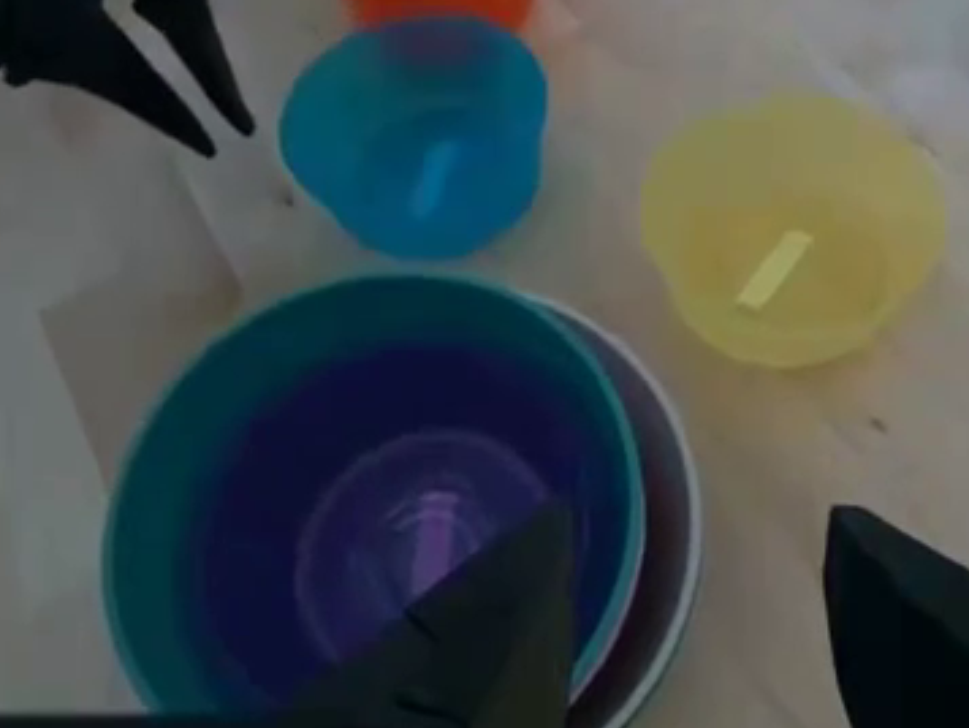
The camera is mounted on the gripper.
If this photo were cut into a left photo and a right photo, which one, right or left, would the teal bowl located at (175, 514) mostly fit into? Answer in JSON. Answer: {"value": "left"}
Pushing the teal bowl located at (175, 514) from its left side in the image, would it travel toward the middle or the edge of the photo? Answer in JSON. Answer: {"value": "the middle"}
